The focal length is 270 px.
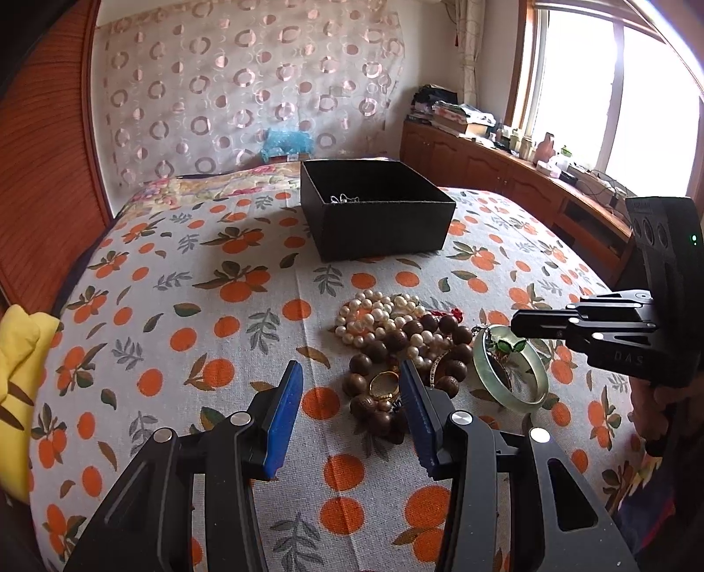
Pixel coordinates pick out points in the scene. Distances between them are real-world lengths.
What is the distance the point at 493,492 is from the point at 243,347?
16.1cm

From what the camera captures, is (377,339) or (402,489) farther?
(377,339)

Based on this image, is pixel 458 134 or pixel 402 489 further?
pixel 458 134

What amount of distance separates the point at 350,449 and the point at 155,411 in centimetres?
12.0

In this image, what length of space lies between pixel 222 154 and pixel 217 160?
0.056 m

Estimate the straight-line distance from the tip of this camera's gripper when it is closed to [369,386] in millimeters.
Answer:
30

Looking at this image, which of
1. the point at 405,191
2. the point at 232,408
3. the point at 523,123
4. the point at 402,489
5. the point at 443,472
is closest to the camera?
the point at 443,472

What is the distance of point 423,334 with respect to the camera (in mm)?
164

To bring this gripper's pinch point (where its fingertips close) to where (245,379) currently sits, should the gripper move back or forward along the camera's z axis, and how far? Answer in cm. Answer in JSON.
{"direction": "forward", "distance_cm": 2.0}

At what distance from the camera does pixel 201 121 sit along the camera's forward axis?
4.543ft

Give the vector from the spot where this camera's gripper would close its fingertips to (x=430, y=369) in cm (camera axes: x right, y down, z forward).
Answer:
(4.7, 0.7, 2.3)

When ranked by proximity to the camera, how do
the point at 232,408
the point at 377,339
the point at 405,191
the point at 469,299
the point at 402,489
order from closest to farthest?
the point at 402,489 → the point at 232,408 → the point at 377,339 → the point at 469,299 → the point at 405,191

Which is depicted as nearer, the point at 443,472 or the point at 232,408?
the point at 443,472

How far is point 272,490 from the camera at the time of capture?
10.6cm

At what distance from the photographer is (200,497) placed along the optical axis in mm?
95

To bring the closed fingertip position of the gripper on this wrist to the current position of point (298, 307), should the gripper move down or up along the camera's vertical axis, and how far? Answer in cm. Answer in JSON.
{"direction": "up", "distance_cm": 2.9}

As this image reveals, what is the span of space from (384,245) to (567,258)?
0.306 meters

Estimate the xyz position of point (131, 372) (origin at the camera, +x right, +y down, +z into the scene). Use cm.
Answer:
(-15.3, 5.1, 13.7)

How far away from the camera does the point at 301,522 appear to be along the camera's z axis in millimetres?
96

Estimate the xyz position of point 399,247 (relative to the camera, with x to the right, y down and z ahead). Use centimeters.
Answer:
(4.5, -4.9, 24.9)

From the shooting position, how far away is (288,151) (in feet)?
5.670

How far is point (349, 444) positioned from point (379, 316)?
0.083 m

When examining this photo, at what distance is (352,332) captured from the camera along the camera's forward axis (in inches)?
6.92

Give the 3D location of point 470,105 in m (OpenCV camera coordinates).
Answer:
(0.930, -1.518, 1.560)

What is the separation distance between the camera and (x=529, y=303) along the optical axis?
0.741 feet

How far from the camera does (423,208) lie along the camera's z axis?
222 millimetres

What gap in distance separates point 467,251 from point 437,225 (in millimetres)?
62
